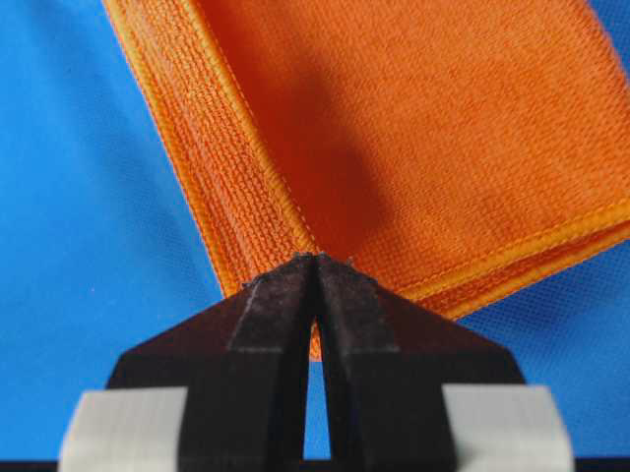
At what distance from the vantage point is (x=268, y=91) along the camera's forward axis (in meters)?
0.209

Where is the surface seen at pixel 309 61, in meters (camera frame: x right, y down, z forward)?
(0.000, -0.060, 0.209)

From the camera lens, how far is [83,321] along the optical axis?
0.242 m

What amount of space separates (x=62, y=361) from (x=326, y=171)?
12.9cm

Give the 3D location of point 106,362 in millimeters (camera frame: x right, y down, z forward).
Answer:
(-76, 44, 239)

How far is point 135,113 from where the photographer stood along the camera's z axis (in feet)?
0.756

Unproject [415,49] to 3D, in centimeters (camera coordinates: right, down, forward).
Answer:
(3.3, -6.1, 20.1)

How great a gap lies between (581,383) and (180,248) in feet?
0.449

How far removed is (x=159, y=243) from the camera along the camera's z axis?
0.228m

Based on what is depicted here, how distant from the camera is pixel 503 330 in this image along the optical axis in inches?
7.71

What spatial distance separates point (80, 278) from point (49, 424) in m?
0.060

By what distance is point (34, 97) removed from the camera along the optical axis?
0.245 m

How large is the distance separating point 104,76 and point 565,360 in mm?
184

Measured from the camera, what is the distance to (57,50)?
24.2cm

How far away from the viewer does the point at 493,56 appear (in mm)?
196

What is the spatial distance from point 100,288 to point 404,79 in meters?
0.133

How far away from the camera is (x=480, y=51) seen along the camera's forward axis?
197 millimetres
